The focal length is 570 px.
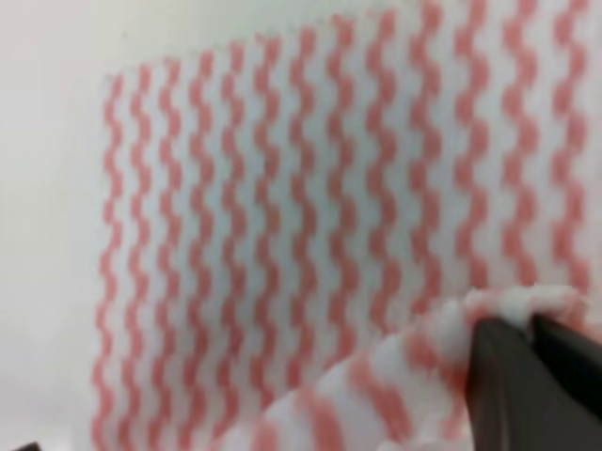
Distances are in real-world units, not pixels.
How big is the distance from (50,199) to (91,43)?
0.07m

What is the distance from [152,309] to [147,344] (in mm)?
13

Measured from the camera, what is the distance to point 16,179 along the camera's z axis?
0.27 meters

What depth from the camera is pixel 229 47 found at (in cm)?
21.8

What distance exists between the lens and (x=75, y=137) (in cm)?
25.6

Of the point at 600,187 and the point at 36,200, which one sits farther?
the point at 36,200

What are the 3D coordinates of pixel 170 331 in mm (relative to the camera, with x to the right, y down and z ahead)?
(-45, 33, 214)

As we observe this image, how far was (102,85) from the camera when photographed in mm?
244

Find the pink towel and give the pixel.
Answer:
(282, 235)

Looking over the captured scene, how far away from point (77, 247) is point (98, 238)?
0.02m

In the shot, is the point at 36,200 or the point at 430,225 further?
the point at 36,200

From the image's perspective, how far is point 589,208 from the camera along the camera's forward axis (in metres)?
0.16

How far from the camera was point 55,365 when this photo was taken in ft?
0.80

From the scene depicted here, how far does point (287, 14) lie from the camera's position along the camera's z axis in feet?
0.69

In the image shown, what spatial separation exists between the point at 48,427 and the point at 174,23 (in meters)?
0.17

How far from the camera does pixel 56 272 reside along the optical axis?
25.1 centimetres

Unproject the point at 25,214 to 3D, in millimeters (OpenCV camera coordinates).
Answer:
(-121, -13, 263)
